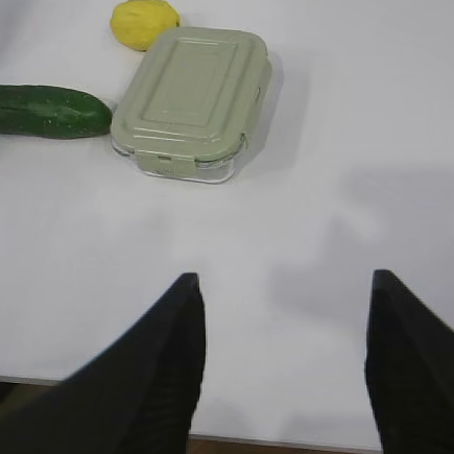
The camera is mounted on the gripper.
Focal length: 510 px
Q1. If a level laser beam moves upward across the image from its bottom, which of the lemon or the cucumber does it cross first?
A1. the cucumber

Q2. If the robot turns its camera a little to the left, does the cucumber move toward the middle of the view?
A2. yes

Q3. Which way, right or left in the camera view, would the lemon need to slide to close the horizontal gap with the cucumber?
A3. left

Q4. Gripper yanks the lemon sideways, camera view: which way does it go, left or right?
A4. right

